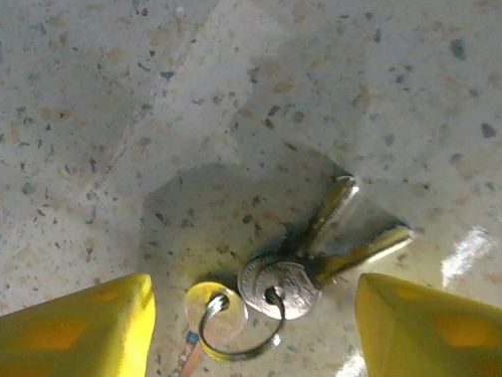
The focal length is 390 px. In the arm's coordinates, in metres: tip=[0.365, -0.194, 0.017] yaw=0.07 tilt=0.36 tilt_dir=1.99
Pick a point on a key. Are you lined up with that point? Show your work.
Key: at (297, 271)
Spot straight below the gripper: (256, 283)
Offset right in the image ≈ 0.010 m
Offset up in the image ≈ 0.003 m
Image right, in the arm's axes = (cos(yaw), sin(yaw)) = (cos(0.07), sin(0.07)) = (0.998, 0.070)
Image up, in the arm's axes = (-sin(yaw), cos(yaw)) = (-0.070, 0.998)
Move = offset right × image right + offset up × image up = 0.010 × (0.998, 0.070) + 0.003 × (-0.070, 0.998) = (0.010, 0.004) m
Goal = tip + move = (0.365, -0.194) + (0.010, 0.004) = (0.375, -0.190) m
Distance to move = √(0.010² + 0.004²) = 0.011 m
Lined up (within 0.02 m)? 0.011 < 0.02, so yes
